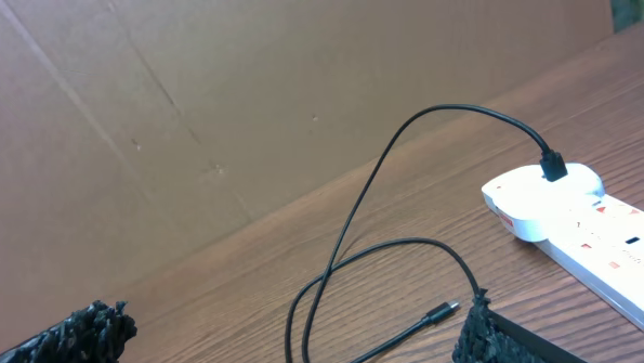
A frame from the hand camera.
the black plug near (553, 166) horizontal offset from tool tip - 199 millimeters right
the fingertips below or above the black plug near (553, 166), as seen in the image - below
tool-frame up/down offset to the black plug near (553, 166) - 21 millimeters down
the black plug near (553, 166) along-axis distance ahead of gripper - 183 millimeters
